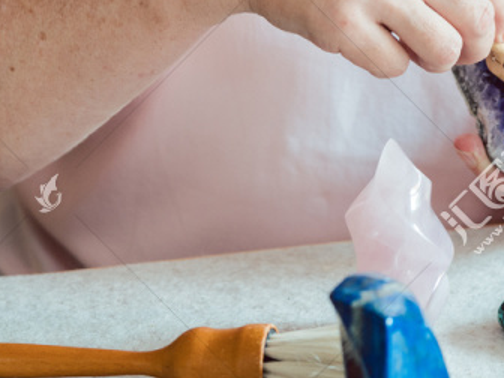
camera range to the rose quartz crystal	35.9 inches
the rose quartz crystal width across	1.7 inches
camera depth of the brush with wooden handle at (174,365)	33.4 inches
